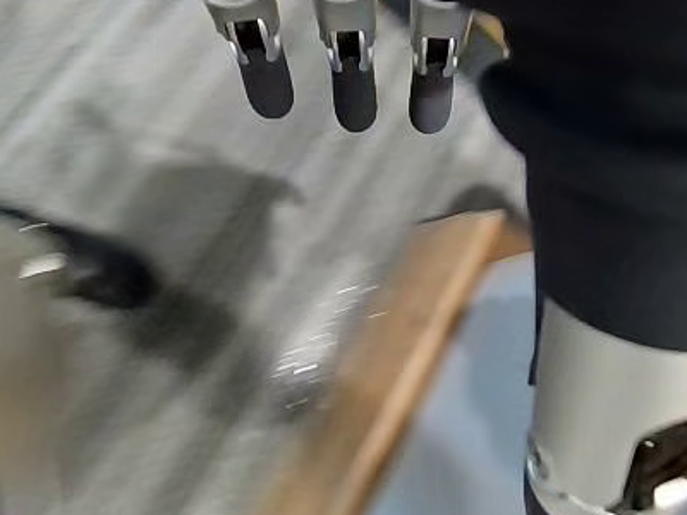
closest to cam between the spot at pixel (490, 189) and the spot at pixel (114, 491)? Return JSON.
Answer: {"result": "spot at pixel (114, 491)"}
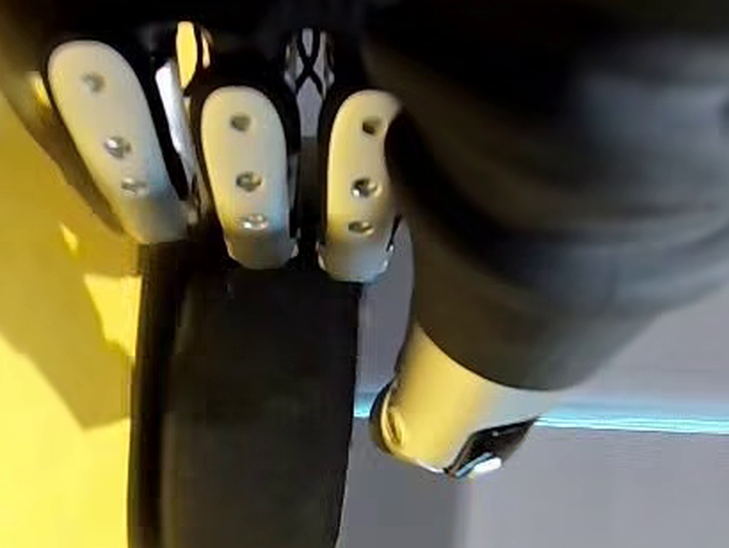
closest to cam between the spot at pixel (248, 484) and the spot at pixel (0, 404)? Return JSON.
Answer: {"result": "spot at pixel (0, 404)"}
